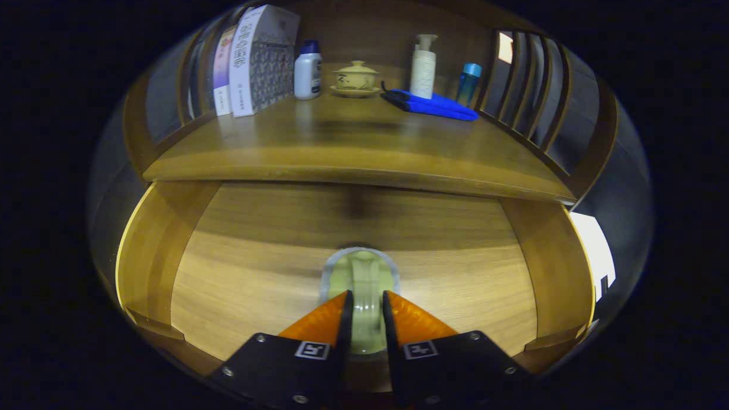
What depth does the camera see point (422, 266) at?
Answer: about 19.6 cm
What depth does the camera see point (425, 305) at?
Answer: about 16.1 cm
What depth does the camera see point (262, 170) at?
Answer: about 11.7 cm
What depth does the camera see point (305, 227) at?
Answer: about 22.2 cm
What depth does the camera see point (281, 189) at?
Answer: about 26.7 cm
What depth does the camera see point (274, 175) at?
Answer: about 11.9 cm
